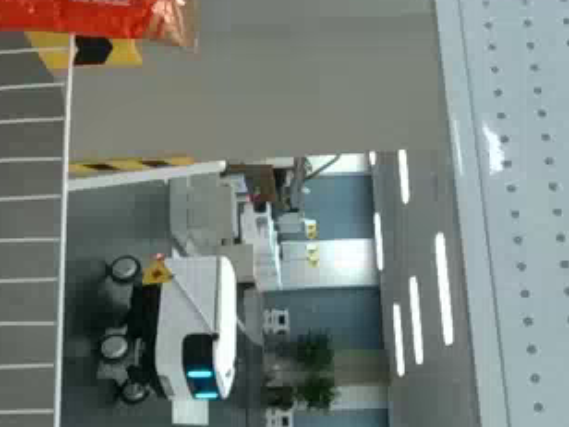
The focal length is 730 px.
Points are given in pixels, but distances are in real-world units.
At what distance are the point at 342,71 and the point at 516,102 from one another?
139.2 cm

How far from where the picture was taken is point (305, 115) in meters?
2.048

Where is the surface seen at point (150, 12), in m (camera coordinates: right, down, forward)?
(-0.085, -0.128, 0.460)

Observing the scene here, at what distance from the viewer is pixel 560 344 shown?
42.1cm

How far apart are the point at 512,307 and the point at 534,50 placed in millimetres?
168

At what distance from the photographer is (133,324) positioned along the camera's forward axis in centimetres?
404.5

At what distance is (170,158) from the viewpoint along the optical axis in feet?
7.489

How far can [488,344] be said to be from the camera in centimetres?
42.1

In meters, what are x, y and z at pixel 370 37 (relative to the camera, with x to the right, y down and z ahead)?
(0.194, -0.402, 1.693)

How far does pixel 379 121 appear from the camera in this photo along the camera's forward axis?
2.091 meters

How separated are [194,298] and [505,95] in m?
3.626

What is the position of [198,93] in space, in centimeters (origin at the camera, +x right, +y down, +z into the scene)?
(-22.5, -31.2, 189.5)

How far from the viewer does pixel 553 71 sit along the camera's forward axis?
18.56 inches

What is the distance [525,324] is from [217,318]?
3.588 metres

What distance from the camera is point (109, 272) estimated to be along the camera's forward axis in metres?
4.154

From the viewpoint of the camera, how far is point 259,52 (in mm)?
1725
